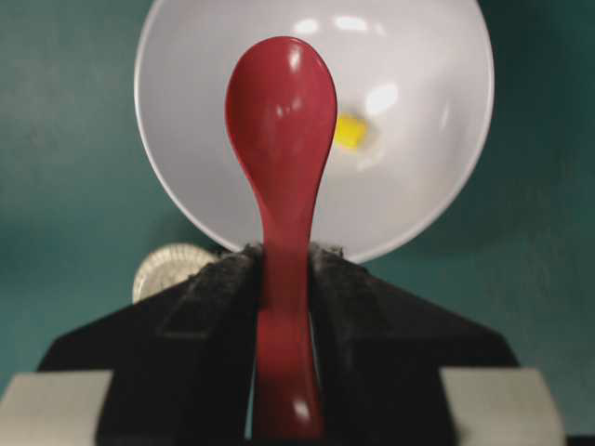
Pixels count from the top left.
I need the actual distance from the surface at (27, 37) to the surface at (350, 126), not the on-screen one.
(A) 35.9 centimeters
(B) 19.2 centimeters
(B) 19.2 centimeters
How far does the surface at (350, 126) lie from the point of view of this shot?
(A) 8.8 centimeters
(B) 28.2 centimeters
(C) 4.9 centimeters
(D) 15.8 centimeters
(B) 28.2 centimeters
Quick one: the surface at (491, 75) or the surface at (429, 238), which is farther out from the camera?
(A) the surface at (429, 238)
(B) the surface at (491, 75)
(A) the surface at (429, 238)
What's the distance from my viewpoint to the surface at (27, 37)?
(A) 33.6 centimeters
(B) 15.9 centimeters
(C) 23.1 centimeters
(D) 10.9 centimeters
(A) 33.6 centimeters
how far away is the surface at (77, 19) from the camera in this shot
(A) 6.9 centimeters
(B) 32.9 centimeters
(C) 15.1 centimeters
(B) 32.9 centimeters
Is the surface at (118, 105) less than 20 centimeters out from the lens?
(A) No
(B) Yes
(A) No
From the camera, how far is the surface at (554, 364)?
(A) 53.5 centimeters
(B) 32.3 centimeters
(B) 32.3 centimeters
